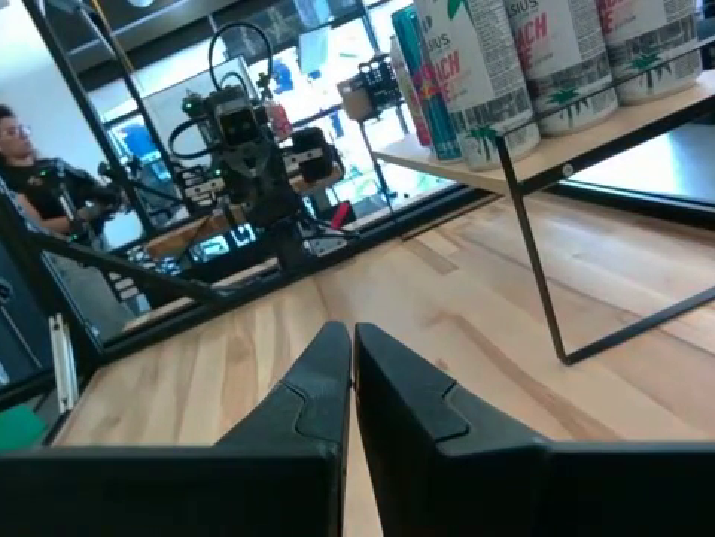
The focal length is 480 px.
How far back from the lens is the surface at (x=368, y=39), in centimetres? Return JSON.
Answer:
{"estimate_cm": 327.6}
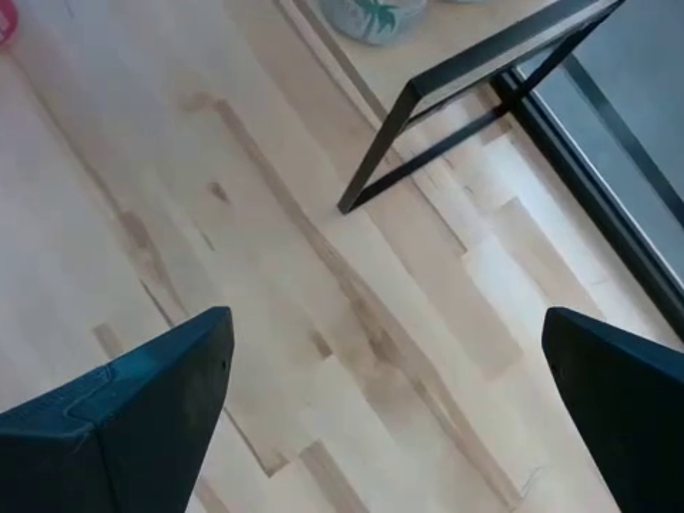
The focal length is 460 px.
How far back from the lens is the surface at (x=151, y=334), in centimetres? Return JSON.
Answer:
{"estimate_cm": 33.6}
